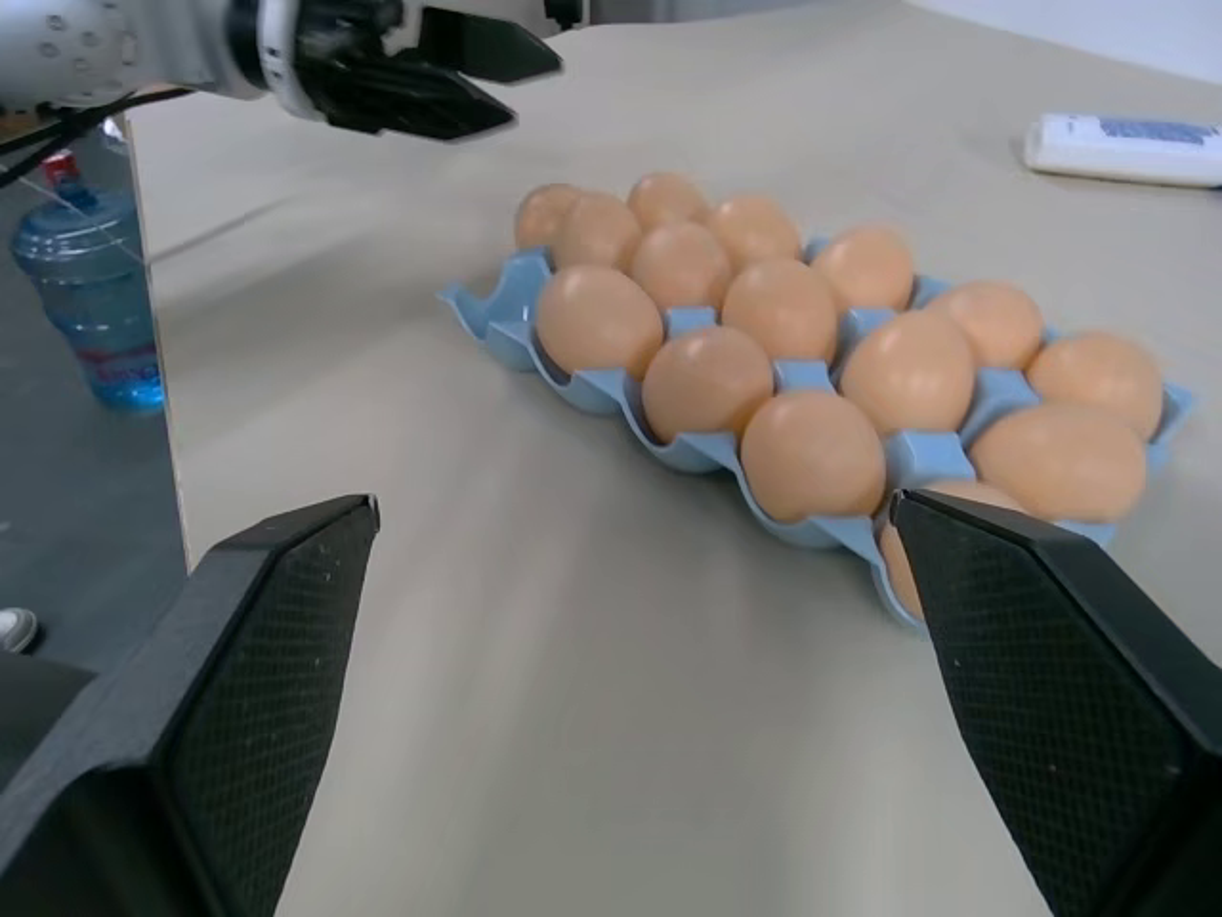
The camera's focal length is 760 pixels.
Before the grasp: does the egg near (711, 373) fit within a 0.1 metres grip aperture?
yes

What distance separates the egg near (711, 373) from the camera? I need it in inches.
Looks like 9.9 inches.

